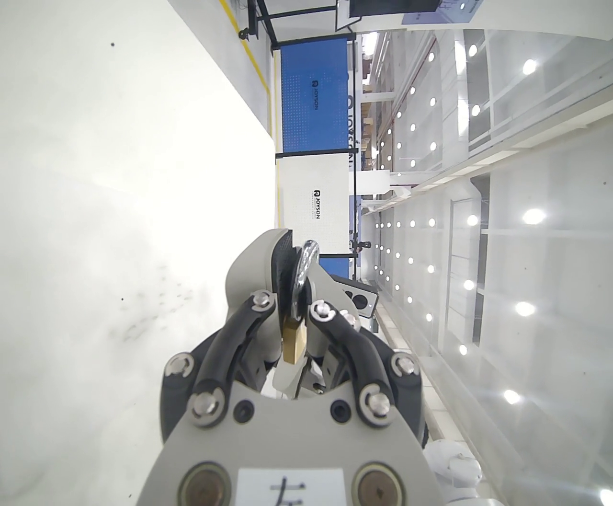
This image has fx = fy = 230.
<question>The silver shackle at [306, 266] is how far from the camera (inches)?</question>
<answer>4.6 in</answer>
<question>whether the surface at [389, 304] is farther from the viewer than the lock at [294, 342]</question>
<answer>yes</answer>
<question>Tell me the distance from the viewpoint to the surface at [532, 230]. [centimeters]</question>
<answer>370.8 cm</answer>
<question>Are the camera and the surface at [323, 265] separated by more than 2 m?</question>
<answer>yes</answer>
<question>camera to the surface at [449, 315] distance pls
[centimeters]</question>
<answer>543.9 cm</answer>
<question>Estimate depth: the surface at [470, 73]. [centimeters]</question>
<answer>442.1 cm</answer>
